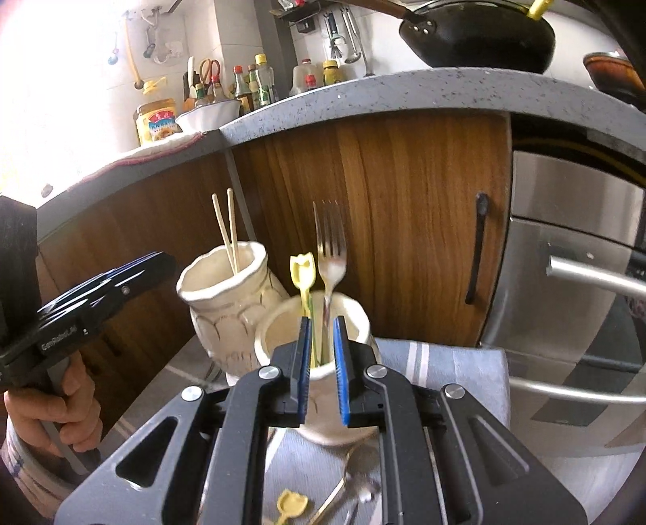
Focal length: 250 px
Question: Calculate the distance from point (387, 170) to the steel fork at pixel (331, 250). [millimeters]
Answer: 165 millimeters

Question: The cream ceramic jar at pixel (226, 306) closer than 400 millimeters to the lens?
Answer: Yes

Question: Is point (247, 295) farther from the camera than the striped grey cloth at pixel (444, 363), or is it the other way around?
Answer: The striped grey cloth at pixel (444, 363)

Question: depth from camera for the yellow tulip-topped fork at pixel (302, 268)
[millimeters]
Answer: 192 millimeters

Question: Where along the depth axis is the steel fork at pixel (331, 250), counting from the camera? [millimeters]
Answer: 194 millimeters

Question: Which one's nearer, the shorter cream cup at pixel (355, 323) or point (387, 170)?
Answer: The shorter cream cup at pixel (355, 323)

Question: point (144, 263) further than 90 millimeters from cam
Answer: Yes

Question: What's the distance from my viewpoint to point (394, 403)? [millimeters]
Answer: 63 millimeters

